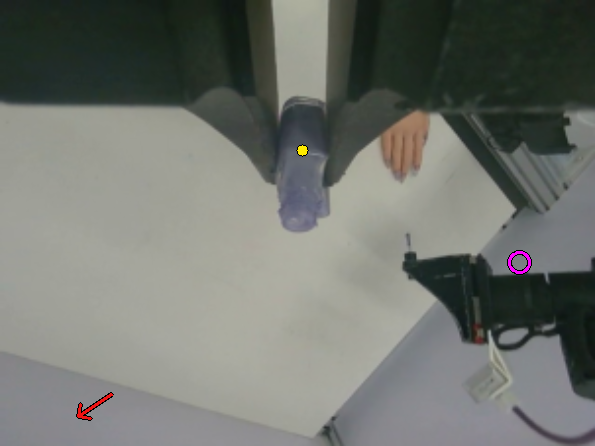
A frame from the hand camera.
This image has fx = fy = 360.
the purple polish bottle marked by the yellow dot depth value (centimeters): 11
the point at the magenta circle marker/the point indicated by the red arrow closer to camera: point indicated by the red arrow
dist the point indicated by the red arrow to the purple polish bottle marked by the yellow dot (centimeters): 61
